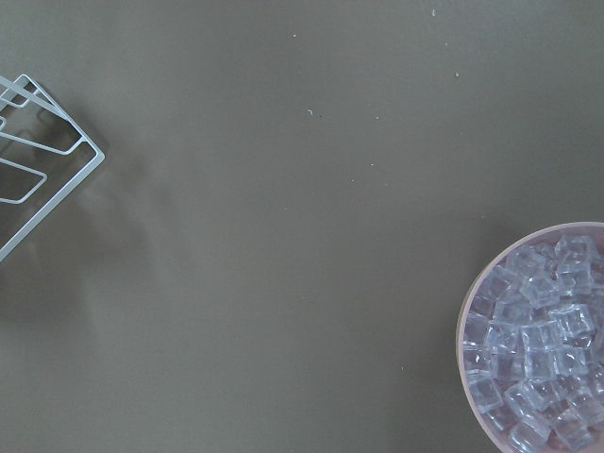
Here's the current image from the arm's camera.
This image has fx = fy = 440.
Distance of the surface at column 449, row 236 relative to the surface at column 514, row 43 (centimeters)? Around 20.9 centimeters.
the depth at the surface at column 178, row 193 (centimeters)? 46.0 centimeters.
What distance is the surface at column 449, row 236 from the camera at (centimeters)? Looks like 43.4 centimeters.
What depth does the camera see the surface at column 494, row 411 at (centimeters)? 34.3 centimeters, roughly.
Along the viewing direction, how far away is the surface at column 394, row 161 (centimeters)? 44.5 centimeters or so.
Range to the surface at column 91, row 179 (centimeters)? It's 46.9 centimeters away.
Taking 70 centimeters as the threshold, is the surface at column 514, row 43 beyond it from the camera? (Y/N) N
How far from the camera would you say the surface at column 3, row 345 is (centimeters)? Roughly 45.9 centimeters.
